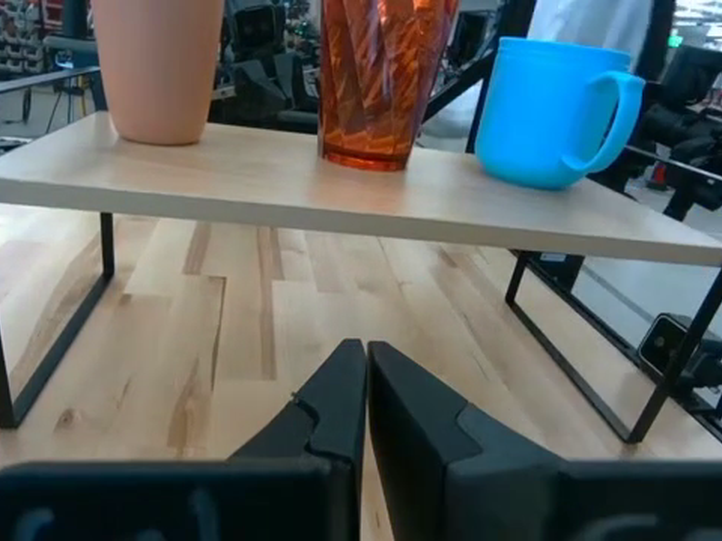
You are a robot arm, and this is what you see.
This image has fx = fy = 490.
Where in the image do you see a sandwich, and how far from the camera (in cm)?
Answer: I don't see any sandwich in this image.
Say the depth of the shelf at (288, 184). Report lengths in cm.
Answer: Approximately 27.6 cm
